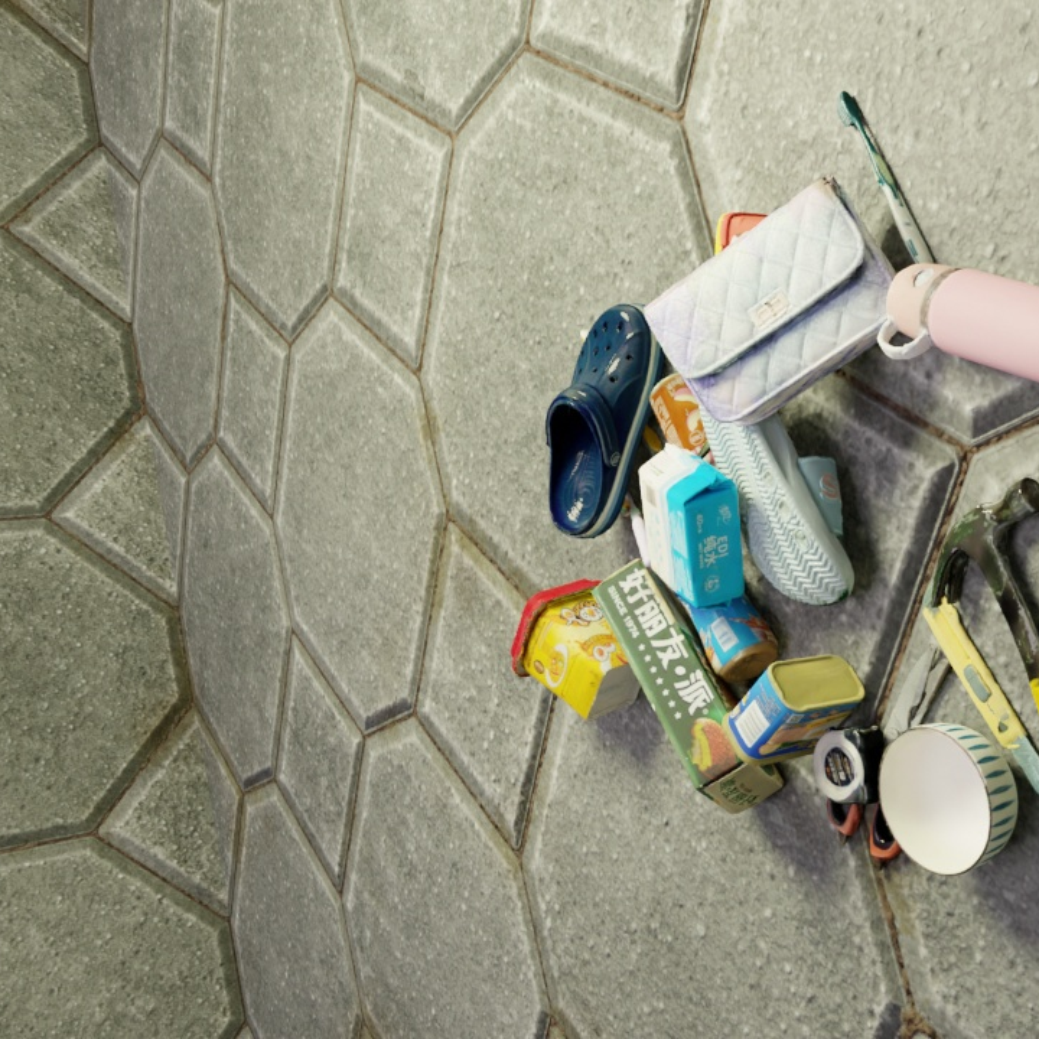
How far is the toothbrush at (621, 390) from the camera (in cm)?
142.4
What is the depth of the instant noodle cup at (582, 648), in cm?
144.0
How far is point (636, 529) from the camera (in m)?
1.33
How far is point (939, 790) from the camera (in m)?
1.00
